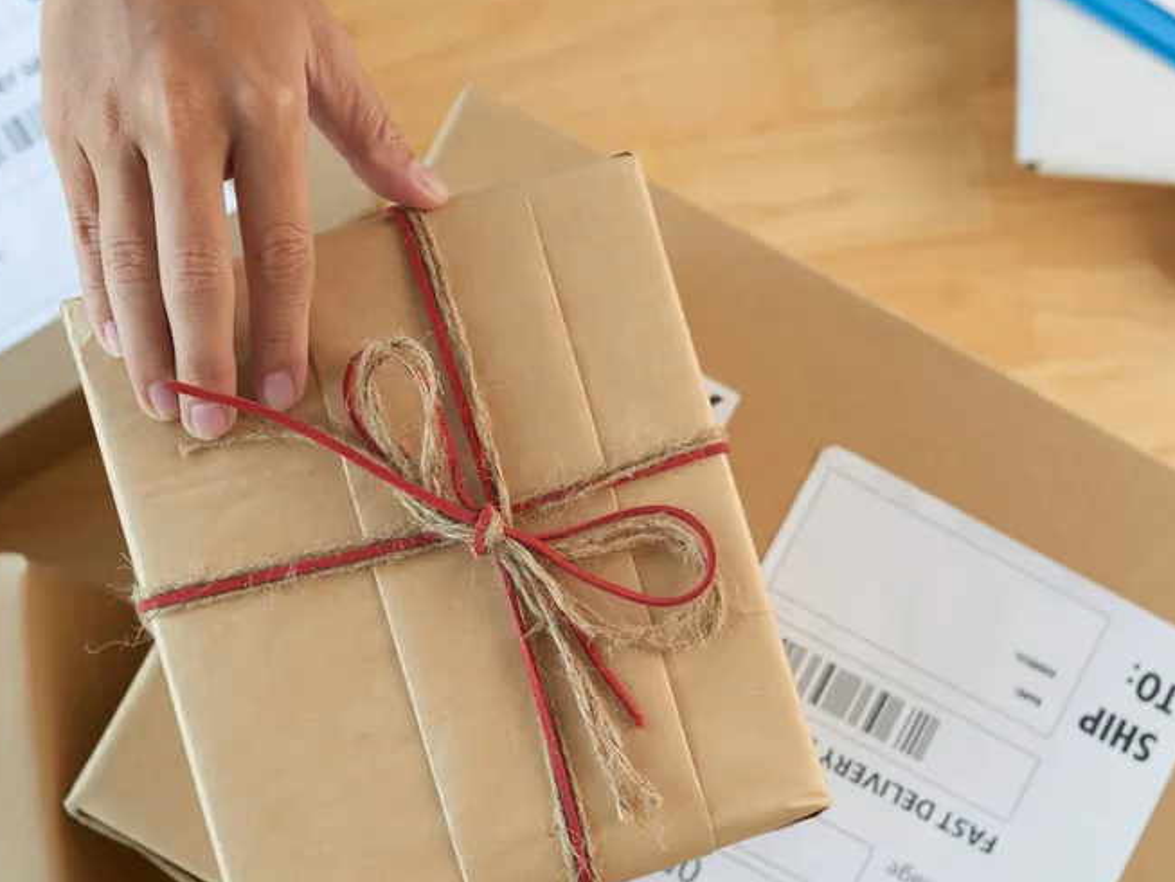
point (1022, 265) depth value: 79.6 centimetres
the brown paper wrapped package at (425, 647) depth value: 47.7 centimetres
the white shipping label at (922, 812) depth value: 58.0 centimetres
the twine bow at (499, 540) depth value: 45.9 centimetres
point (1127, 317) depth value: 79.6 centimetres
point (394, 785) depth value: 47.5 centimetres
